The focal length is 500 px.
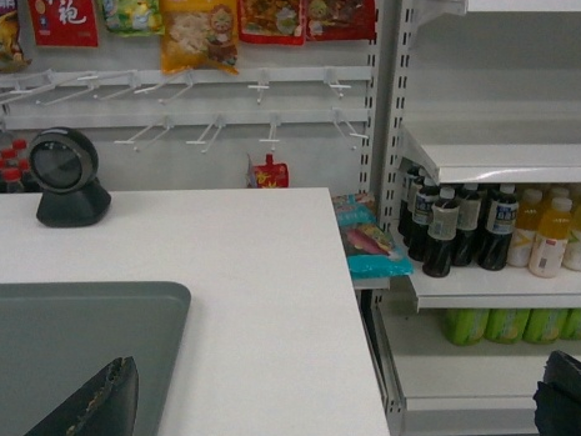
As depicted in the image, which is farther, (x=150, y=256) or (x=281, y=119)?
(x=281, y=119)

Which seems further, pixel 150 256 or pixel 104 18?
pixel 104 18

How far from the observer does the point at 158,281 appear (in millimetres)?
580

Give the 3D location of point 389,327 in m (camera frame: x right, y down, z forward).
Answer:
(0.271, 0.302, 1.353)

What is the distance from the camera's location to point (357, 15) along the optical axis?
42.82 inches

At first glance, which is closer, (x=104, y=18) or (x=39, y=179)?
(x=39, y=179)

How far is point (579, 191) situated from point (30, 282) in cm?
109.4

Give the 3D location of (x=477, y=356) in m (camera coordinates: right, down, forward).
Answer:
(0.479, 0.354, 1.252)

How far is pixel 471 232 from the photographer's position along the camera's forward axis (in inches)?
44.00

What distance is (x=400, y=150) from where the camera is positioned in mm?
1249

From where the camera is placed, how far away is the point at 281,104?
47.47 inches

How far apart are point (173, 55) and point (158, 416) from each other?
0.907 meters

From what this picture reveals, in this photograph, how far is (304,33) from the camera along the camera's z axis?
1116mm

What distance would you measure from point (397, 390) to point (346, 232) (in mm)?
417

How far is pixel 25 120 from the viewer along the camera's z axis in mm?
1194

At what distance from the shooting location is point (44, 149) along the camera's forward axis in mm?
679

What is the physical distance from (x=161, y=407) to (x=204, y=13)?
891mm
